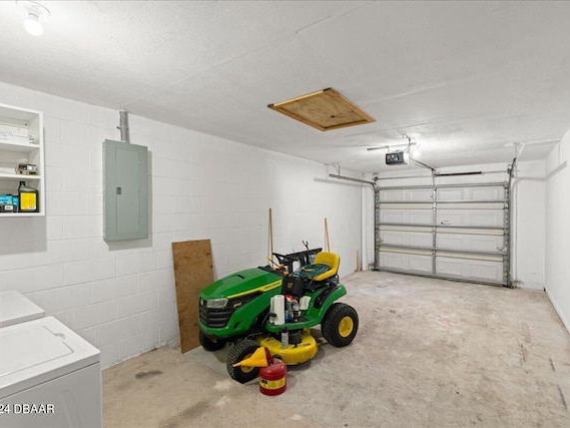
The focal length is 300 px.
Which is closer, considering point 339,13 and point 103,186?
point 339,13

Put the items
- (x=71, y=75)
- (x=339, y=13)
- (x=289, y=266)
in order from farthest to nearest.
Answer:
(x=289, y=266) > (x=71, y=75) > (x=339, y=13)

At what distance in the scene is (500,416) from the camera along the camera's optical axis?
2.10 m

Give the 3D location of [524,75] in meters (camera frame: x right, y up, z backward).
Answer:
(1.69, 0.98, -2.06)

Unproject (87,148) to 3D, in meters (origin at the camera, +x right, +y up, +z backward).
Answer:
(-1.76, 0.58, -2.72)

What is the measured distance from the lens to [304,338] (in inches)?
114

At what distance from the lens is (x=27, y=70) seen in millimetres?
2080

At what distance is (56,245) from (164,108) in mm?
1490

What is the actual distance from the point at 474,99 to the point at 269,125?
198 centimetres

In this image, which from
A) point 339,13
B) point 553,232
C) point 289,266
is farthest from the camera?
point 553,232

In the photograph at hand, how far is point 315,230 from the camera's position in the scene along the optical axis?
18.8 ft

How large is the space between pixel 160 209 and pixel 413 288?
473cm

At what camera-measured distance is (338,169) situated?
6263 millimetres

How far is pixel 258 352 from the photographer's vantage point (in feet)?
8.14

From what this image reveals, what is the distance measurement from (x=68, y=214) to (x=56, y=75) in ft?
3.59

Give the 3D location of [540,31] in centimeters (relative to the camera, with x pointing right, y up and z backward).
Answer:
(136, 97, -155)

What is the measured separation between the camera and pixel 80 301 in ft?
8.80

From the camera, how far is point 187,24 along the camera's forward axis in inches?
60.4

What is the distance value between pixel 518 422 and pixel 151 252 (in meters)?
3.40

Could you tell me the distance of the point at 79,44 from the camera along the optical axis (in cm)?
173

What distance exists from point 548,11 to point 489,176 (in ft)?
17.6

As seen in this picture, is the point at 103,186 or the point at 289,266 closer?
the point at 103,186

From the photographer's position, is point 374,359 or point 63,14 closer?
point 63,14
